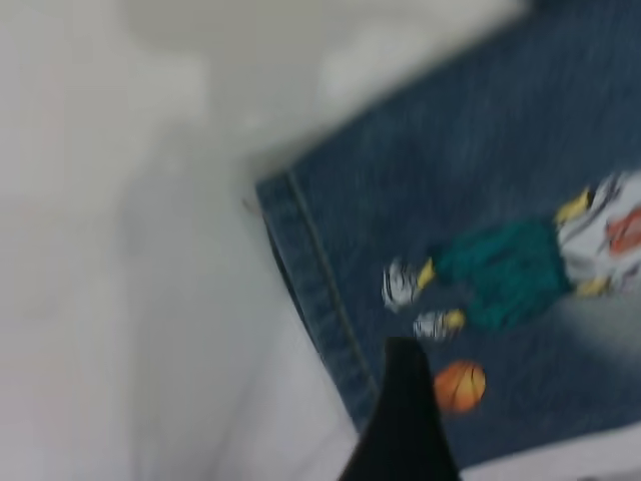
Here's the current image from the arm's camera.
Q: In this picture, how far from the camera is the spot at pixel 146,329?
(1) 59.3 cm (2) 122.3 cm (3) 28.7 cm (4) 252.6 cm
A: (3)
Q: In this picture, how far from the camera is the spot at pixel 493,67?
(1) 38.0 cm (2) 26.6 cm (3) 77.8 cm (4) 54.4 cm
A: (2)
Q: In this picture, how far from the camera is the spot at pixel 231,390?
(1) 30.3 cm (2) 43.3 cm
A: (1)
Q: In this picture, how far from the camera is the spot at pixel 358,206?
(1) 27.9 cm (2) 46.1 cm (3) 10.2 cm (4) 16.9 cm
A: (1)
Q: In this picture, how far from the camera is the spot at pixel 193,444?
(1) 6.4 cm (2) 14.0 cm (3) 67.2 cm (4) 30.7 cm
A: (4)
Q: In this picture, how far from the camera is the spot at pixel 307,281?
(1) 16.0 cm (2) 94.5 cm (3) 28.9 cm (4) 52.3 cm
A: (3)
